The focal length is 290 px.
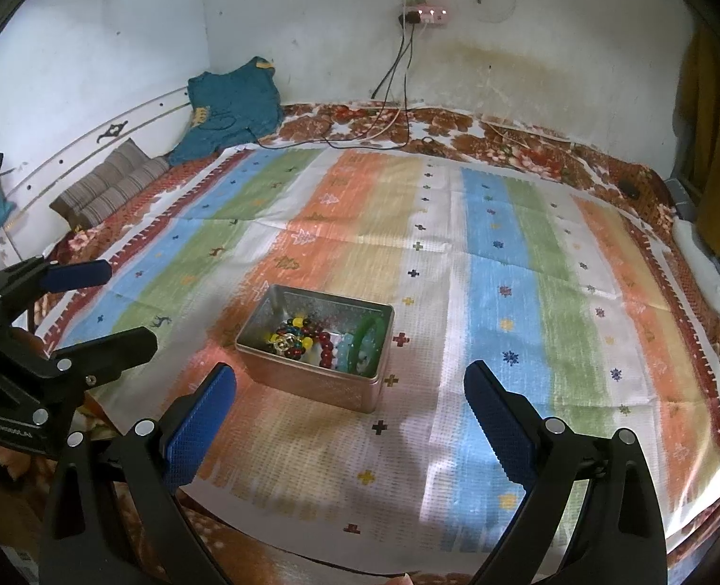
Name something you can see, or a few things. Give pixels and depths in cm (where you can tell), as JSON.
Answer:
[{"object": "green bangle", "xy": [368, 343]}, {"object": "striped pillow", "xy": [106, 182]}, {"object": "silver metal tin", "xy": [309, 386], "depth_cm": 26.6}]

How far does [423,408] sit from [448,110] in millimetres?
999

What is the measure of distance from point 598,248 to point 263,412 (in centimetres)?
68.0

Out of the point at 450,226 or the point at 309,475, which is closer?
the point at 309,475

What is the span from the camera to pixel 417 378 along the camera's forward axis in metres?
0.299

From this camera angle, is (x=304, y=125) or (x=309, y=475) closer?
(x=309, y=475)

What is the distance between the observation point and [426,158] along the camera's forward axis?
0.709m

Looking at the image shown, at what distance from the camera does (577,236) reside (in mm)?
494

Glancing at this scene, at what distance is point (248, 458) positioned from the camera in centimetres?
22.3

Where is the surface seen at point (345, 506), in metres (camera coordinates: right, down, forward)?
(-0.011, 0.180, 0.198)

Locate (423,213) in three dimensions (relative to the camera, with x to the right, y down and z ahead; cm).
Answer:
(11.8, -14.5, 52.0)

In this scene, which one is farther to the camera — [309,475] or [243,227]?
[243,227]

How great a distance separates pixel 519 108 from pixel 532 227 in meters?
0.633

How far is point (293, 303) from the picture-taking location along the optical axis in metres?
0.329

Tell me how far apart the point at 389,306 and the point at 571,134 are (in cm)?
107.6

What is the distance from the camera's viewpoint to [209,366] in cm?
29.9

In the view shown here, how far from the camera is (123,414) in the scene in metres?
0.230

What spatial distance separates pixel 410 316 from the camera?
363mm
